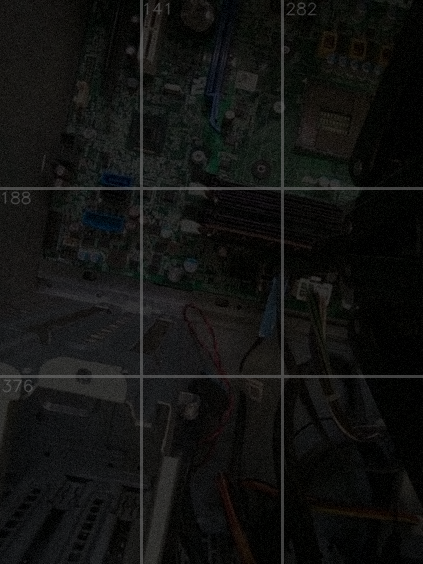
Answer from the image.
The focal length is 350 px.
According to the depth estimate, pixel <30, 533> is 16.9 centimeters from the camera.
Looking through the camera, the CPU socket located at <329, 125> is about 21.3 centimeters away.
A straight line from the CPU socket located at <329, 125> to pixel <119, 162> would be 13.0 centimeters long.
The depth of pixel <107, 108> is 20.6 centimeters.
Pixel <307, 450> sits 21.6 centimeters from the camera.
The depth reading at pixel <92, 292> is 21.8 centimeters.
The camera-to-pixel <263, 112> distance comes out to 21.1 centimeters.
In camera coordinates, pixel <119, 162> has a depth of 20.7 centimeters.
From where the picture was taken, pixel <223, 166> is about 20.9 centimeters away.
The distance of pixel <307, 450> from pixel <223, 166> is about 18.3 centimeters.
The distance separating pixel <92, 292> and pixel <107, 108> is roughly 11.1 centimeters.
